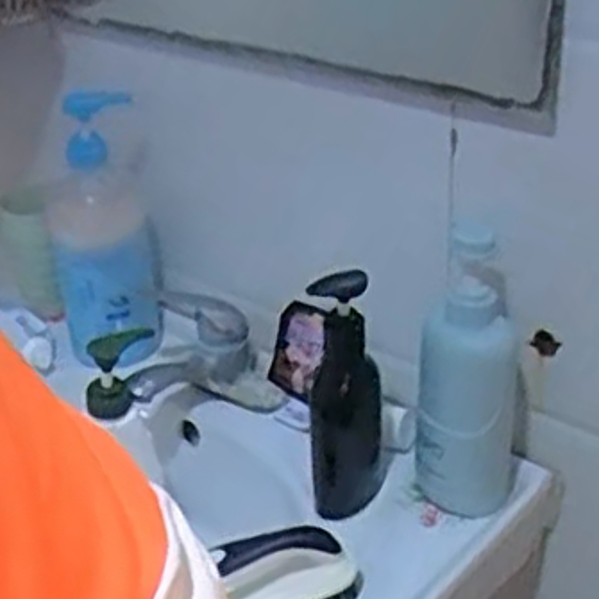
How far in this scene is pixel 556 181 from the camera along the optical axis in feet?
2.515

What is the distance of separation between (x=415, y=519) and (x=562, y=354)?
170mm

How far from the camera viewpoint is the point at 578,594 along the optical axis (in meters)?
0.910

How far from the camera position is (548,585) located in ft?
3.036

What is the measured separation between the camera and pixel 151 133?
982 mm

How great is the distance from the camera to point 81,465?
29.2cm

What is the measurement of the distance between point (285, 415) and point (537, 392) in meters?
0.228

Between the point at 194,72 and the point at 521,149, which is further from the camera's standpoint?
the point at 194,72

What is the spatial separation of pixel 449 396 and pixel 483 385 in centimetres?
2.8

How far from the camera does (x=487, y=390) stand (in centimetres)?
77.0

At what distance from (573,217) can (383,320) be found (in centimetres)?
20.3

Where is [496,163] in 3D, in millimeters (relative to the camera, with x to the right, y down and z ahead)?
(144, -100, 780)

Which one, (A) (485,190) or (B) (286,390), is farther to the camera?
(B) (286,390)

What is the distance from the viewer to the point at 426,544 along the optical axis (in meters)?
0.819

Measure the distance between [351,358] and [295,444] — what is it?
146 millimetres

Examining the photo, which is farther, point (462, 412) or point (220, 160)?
point (220, 160)

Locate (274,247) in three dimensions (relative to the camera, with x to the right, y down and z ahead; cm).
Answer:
(-2.3, -4.7, 96.3)

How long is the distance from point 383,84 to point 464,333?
0.637 ft

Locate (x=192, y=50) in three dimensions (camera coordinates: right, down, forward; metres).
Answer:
(-0.093, -0.216, 0.911)

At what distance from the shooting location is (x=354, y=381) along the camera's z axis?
2.630 feet

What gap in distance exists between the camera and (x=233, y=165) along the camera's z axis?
3.111 feet
